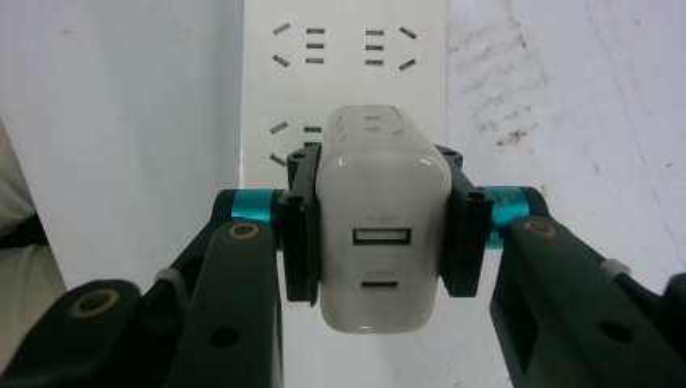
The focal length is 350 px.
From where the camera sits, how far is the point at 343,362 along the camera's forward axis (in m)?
0.180

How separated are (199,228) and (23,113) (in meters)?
0.105

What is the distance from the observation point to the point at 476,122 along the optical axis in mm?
180

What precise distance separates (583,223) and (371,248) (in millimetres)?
150

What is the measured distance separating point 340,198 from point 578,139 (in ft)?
0.520

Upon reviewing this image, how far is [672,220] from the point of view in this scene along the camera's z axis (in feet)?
0.601

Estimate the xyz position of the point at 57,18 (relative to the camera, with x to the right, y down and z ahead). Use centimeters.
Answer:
(-14.2, -8.8, 17.5)

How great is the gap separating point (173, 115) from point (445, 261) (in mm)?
151

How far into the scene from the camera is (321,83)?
14.9 cm

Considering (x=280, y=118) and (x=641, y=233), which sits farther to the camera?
(x=641, y=233)

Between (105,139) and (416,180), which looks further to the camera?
(105,139)

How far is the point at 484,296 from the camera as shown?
181mm

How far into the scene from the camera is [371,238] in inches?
3.49

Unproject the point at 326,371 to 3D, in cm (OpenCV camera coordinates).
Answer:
(-0.8, 9.1, 18.0)

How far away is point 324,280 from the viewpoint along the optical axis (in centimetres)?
9.6

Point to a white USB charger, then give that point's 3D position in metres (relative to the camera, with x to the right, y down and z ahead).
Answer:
(381, 235), at (0.010, 0.010, 0.088)

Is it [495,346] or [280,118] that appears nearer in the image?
[280,118]

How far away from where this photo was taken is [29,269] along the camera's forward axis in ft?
1.083
